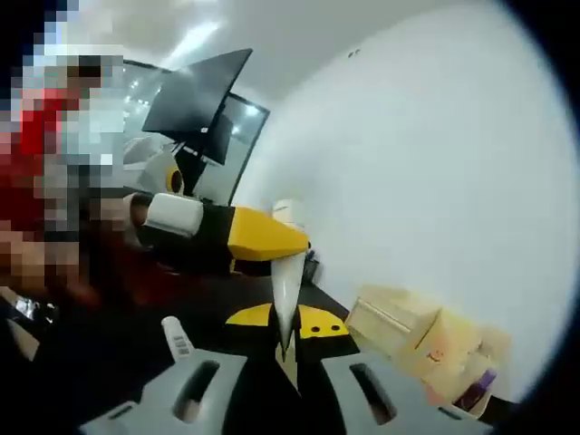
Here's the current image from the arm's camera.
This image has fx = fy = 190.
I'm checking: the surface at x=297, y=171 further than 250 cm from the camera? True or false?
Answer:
false
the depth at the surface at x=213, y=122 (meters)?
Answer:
0.495 m
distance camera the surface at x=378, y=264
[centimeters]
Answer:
51.8 cm
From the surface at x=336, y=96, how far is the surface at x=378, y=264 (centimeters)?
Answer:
104.2 cm
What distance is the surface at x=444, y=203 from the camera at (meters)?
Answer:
0.377 m
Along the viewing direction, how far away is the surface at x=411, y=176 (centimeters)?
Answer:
49.0 cm
